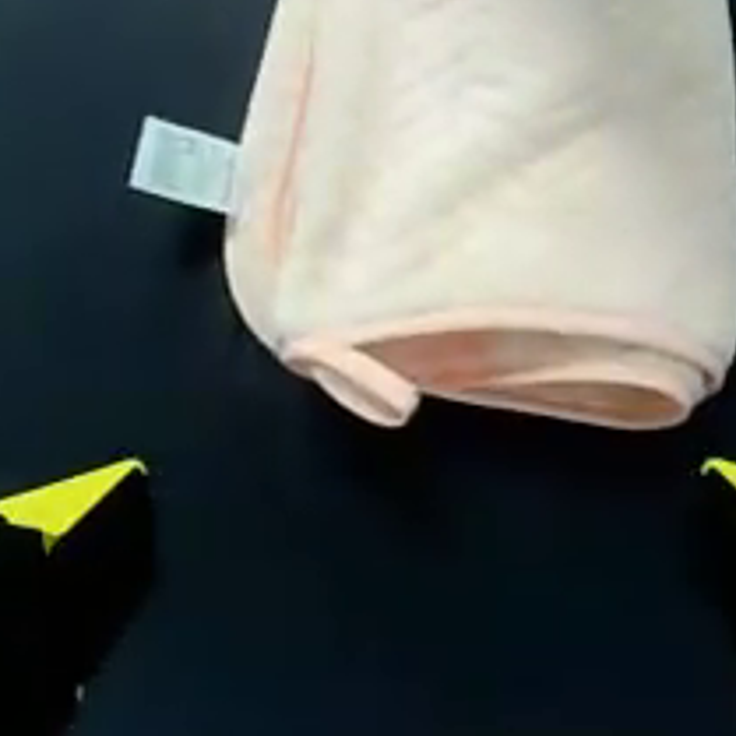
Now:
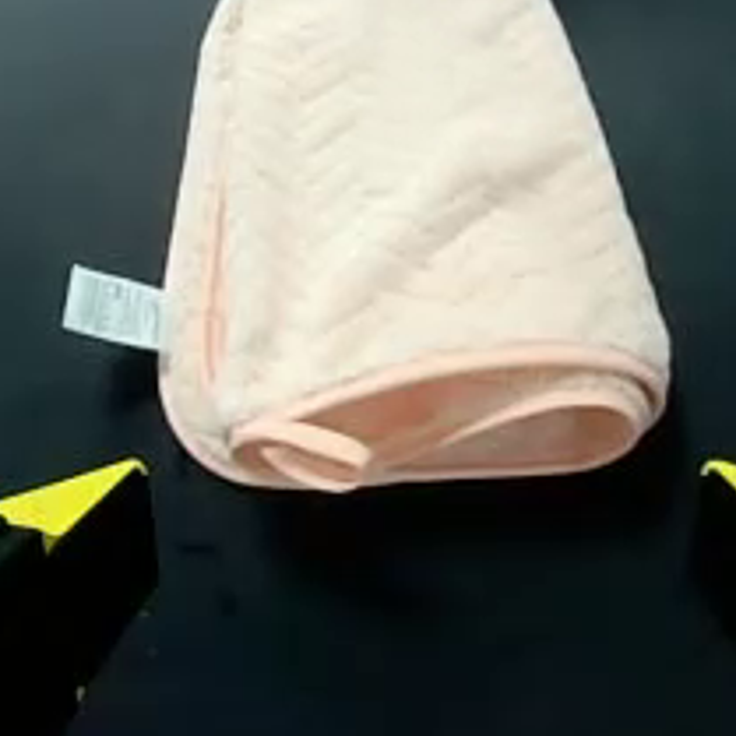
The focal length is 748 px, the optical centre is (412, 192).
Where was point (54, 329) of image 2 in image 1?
[122, 181]
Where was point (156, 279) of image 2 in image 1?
[234, 132]
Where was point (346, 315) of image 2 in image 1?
[422, 235]
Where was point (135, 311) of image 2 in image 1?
[208, 169]
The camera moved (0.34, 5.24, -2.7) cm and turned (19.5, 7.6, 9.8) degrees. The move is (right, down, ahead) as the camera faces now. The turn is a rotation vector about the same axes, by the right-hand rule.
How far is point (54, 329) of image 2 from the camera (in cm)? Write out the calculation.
In image 1: (122, 181)
Lens distortion: too large to triangulate
Estimated depth ≈ 30.2 cm
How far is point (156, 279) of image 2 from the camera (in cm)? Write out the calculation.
In image 1: (234, 132)
Lens distortion: too large to triangulate
Estimated depth ≈ 31.8 cm
